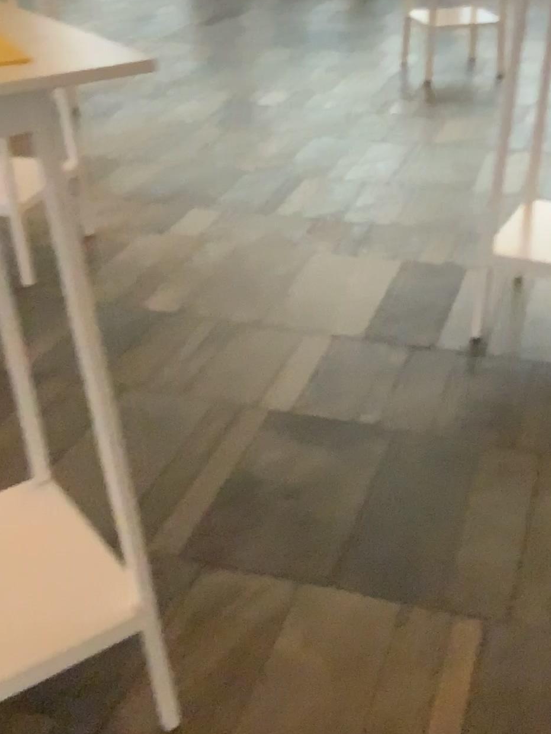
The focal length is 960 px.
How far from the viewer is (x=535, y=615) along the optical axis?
1.95m

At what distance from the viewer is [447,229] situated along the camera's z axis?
365 cm

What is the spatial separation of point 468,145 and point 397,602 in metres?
3.03

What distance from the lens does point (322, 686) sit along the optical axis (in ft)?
5.98

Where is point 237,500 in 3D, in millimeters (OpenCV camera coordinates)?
(-88, 318, 2313)

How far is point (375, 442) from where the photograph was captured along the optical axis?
98.2 inches

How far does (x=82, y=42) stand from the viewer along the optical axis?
131cm

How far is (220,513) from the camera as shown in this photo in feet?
7.45

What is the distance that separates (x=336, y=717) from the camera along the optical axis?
176 cm

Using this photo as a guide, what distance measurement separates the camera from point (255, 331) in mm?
3028

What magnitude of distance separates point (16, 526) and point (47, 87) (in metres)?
0.94

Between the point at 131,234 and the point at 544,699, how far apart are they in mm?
2494

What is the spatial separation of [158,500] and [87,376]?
97 cm

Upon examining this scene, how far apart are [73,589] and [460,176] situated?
9.85 ft

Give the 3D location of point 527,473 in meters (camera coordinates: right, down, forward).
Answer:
(0.62, 0.26, 2.35)

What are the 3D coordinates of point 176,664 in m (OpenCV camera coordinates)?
(-0.19, 0.57, 1.89)

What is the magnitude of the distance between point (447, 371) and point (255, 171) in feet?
6.15

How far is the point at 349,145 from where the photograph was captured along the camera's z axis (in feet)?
15.1
